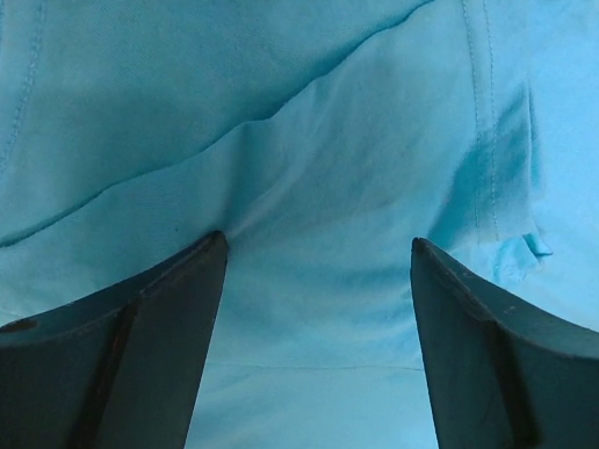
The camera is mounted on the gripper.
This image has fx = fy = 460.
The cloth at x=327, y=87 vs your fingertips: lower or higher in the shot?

higher

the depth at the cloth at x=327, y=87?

5.5 inches

